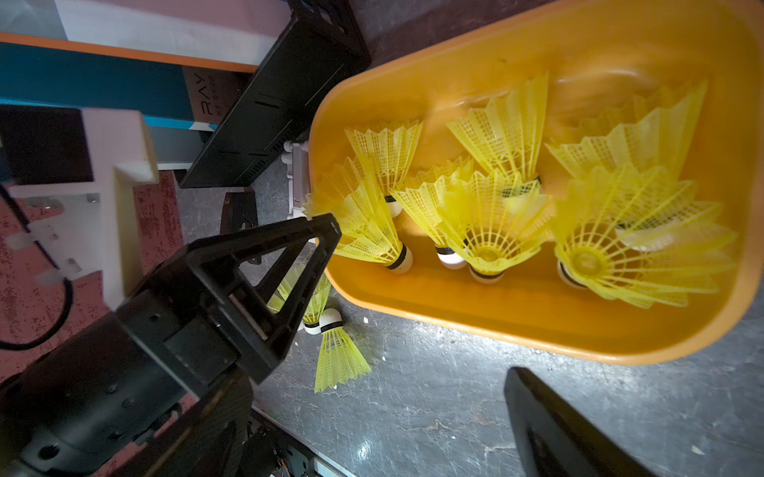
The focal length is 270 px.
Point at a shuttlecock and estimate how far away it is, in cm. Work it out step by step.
Location: (499, 130)
Opposite edges: (496, 98), (536, 178)
Apparent size = sqrt((536 - 496)^2 + (178 - 98)^2) = 89 px
True size ≈ 5.7 cm
Distance from the camera = focal length * true size / apparent size = 270 * 5.7 / 89 = 17.3 cm
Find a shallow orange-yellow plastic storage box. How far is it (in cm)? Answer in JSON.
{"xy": [611, 48], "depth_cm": 14.4}
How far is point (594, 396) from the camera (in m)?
0.197
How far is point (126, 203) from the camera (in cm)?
13.3
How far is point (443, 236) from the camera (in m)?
0.206
